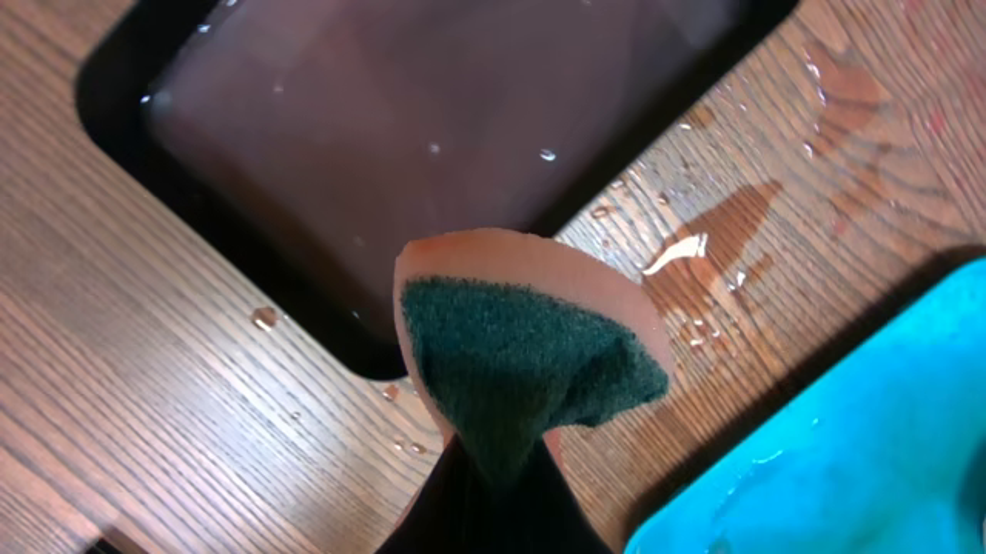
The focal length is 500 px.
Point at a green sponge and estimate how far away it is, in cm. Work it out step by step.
Position in the image: (532, 367)
Endpoints: (435, 397), (583, 310)
Apparent size = sqrt((583 - 435)^2 + (397 - 310)^2) = 172 px
Actual size ≈ 3.1 cm
Depth = focal length * actual size / apparent size = 500 * 3.1 / 172 = 9.0 cm
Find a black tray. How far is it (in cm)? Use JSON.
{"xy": [134, 53], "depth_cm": 20.9}
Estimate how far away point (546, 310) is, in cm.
8.9
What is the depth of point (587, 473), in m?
0.297
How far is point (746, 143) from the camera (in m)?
0.260
